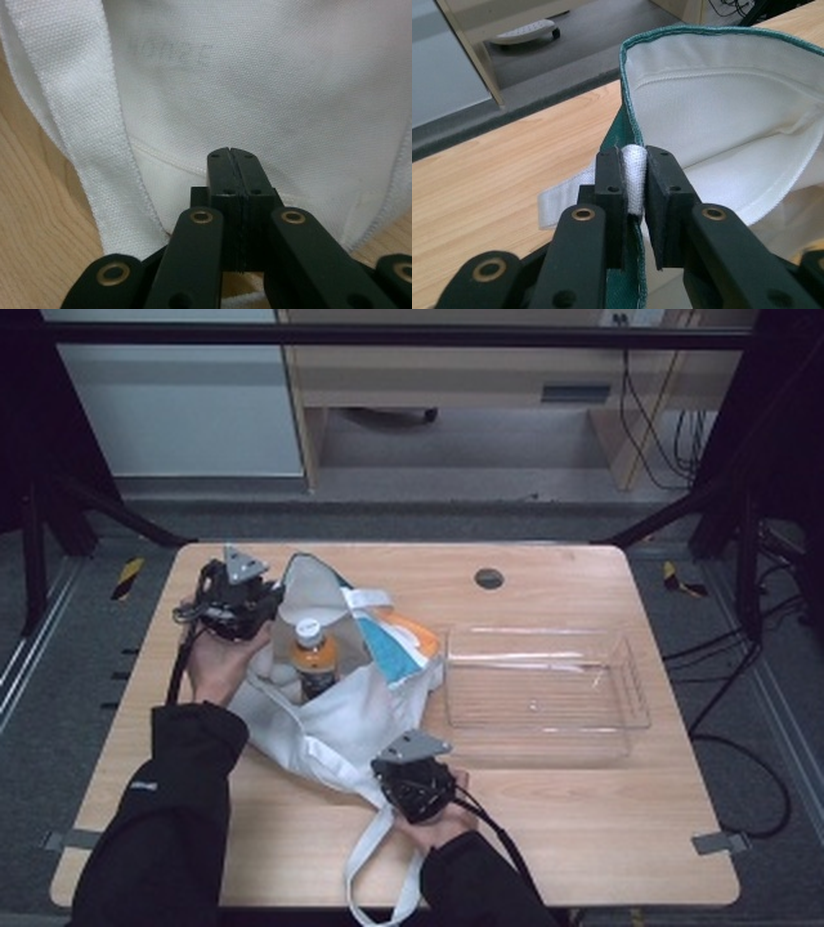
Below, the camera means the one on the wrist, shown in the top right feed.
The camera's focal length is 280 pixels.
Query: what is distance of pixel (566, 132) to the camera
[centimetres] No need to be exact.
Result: 34
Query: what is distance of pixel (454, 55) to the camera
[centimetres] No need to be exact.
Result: 112
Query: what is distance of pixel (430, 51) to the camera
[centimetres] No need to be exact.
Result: 107
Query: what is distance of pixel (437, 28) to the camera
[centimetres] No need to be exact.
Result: 103
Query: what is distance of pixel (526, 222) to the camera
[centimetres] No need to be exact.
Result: 27
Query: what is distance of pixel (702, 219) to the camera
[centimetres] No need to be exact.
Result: 7
